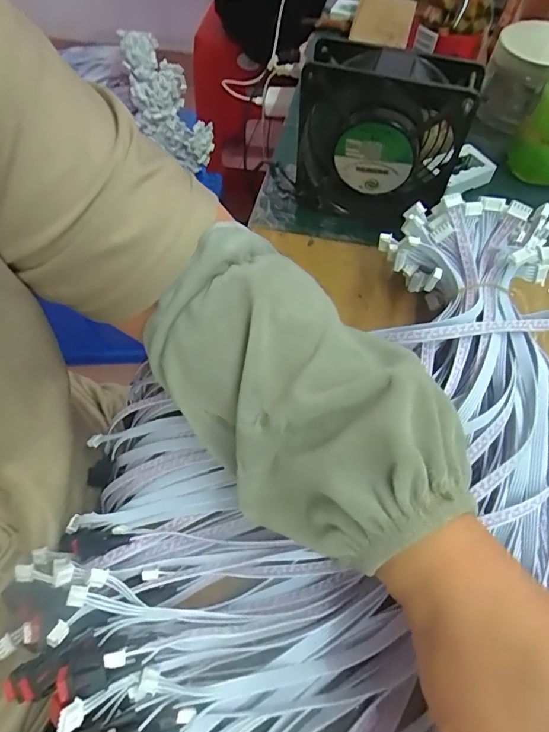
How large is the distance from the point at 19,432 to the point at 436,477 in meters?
0.234

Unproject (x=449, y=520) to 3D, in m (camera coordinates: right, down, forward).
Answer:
(0.070, 0.062, 0.180)

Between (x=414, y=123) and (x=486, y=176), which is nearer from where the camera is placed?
(x=414, y=123)

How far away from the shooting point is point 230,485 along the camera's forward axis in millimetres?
270

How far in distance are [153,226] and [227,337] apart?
70 mm

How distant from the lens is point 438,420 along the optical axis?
0.199 meters

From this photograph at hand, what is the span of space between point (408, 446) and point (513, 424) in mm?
106

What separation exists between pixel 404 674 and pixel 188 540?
0.128 m

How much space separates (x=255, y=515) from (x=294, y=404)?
6.1cm

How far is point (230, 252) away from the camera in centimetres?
24.6

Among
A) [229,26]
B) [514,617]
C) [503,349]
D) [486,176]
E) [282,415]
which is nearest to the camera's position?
[514,617]

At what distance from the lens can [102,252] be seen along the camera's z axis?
229 millimetres

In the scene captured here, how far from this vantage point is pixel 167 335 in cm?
24.9

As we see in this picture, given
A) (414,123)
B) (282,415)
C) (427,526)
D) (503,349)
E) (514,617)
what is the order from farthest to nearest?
(414,123)
(503,349)
(282,415)
(427,526)
(514,617)

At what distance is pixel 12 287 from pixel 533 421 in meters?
0.284

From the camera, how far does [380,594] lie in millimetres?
235

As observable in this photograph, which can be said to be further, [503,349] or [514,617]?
[503,349]

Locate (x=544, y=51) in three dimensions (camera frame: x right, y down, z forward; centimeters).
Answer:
(30.4, -35.4, 50.6)

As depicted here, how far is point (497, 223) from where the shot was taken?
11.84 inches

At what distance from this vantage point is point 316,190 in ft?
1.290

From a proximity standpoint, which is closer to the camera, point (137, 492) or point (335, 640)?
point (335, 640)

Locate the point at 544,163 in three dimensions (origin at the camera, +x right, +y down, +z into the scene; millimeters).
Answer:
(238, -179, 396)

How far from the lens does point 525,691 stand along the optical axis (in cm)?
14.0
